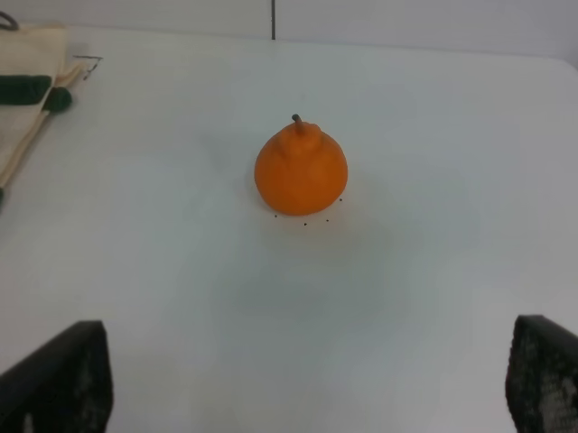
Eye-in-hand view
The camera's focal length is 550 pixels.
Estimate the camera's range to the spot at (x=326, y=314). roughly 437 mm
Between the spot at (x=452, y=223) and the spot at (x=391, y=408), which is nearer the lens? the spot at (x=391, y=408)
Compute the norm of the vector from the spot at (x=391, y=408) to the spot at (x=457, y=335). roughly 81 mm
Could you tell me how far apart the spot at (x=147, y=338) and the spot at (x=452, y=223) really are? roughly 282 mm
